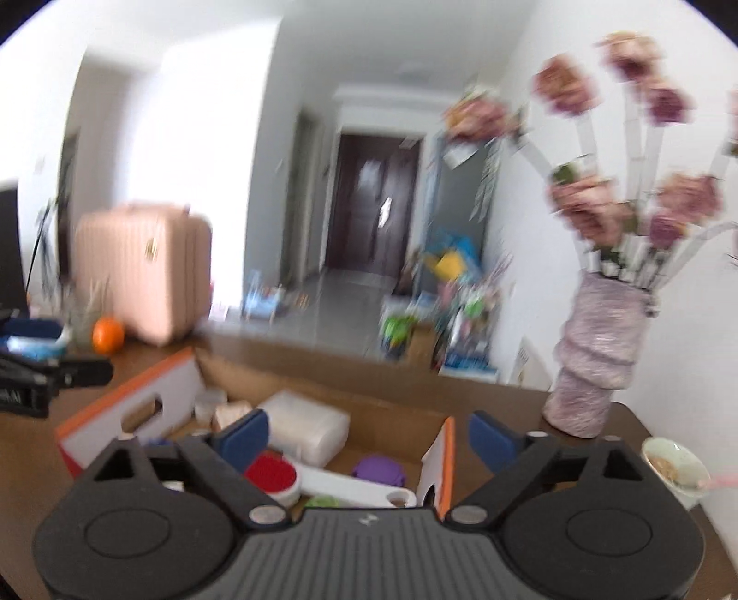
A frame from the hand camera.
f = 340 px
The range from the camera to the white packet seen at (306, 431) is 1 ft.
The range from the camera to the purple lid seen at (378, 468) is 1 ft.
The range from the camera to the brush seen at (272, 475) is 1 ft.
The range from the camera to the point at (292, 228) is 12 ft.
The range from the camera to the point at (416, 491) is 1 ft.
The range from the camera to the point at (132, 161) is 8 ft.
